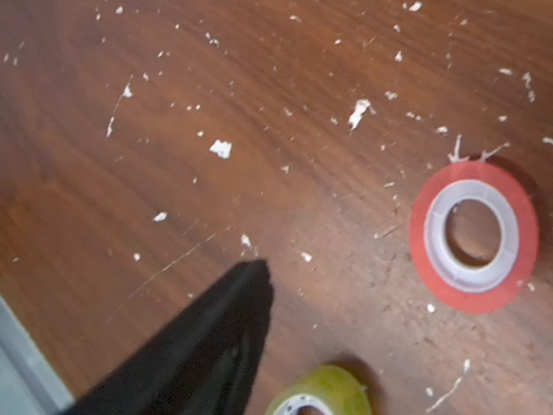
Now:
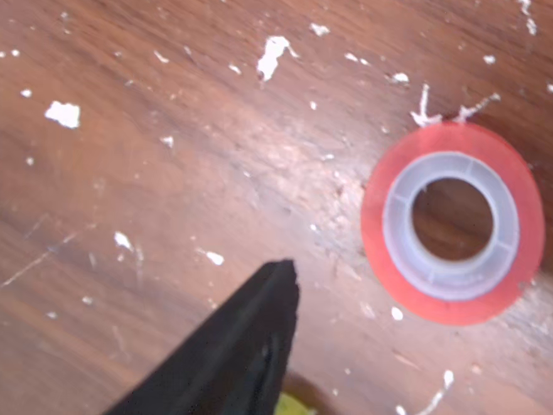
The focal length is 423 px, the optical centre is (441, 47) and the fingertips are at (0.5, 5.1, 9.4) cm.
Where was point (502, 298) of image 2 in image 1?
[505, 294]
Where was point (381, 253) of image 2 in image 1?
[421, 255]
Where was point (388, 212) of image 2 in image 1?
[427, 224]
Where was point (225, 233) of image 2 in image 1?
[315, 238]
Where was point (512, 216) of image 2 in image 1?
[514, 231]
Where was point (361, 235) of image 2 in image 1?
[409, 243]
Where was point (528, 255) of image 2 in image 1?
[525, 261]
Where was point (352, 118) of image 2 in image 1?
[408, 157]
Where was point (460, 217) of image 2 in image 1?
[480, 234]
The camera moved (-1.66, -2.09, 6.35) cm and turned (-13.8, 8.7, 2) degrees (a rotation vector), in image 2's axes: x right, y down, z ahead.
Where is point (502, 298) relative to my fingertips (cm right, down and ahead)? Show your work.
In image 1: (505, 294)
Lens distortion: small
Without the rotation = (505, 294) rotated by (13.8, -8.7, -2) degrees = (443, 169)
Shift in y = 169 - 298 = -129 px
Pixels from centre = 169 - 47 = 122 px
Depth = (focal length × move down - pixels from centre × move ahead) / shift = (423 × (-2.09) - 122 × 6.35) / (-129) = (-884.07 - 774.7) / (-129) = -1658.77 / (-129) = 12.9 cm
Right of the camera ≈ 1.9 cm
Down from the camera ≈ 7.1 cm
Offset = (right, down, depth) - fingertips = (1.9, 7.1, 12.9) - (0.5, 5.1, 9.4) = (1.4, 2.0, 3.5) cm
Between the fingers? no
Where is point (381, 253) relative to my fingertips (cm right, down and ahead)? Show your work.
In image 1: (421, 255)
Lens distortion: small
Without the rotation = (421, 255) rotated by (13.8, -8.7, -2) degrees = (365, 144)
Shift in y = 144 - 253 = -109 px
Pixels from centre = 144 - 47 = 97 px
Depth = (focal length × move down - pixels from centre × move ahead) / shift = (423 × (-2.09) - 97 × 6.35) / (-109) = (-884.07 - 615.95) / (-109) = -1500.02 / (-109) = 13.8 cm
Right of the camera ≈ -2.0 cm
Down from the camera ≈ 6.3 cm
Offset = (right, down, depth) - fingertips = (-2.0, 6.3, 13.8) - (0.5, 5.1, 9.4) = (-2.5, 1.2, 4.4) cm
Between the fingers? no
